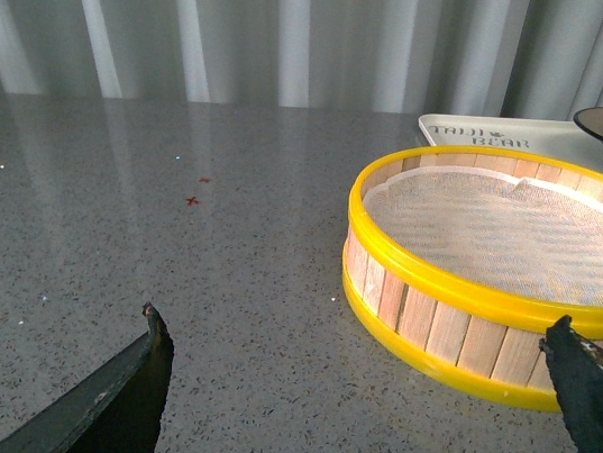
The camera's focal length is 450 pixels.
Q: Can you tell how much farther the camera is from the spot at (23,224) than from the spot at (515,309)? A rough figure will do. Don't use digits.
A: one hundred seventy-eight millimetres
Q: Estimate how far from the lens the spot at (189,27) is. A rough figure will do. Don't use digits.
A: six hundred fifty-nine millimetres
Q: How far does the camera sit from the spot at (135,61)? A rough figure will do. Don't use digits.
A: six hundred ninety-nine millimetres
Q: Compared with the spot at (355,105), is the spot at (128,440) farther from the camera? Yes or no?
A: no
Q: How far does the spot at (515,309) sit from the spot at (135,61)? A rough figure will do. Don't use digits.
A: six hundred seventy-five millimetres
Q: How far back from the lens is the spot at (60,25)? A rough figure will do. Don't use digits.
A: six hundred ninety-three millimetres
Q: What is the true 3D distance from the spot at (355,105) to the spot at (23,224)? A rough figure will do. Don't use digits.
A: five hundred eighteen millimetres
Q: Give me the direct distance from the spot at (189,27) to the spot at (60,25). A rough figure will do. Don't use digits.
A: two hundred five millimetres
